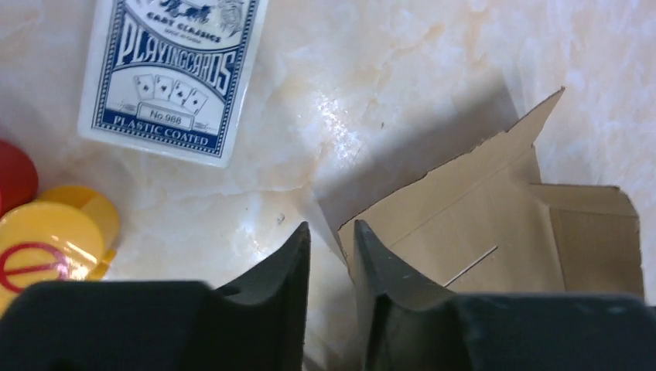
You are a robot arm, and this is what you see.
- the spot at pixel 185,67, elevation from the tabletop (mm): 19
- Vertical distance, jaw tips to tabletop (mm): 61
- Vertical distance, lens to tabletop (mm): 192
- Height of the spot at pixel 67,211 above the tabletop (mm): 29
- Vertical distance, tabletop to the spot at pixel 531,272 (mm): 0
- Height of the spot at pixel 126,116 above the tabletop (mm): 19
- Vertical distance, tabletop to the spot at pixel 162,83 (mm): 19
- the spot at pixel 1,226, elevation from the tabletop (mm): 32
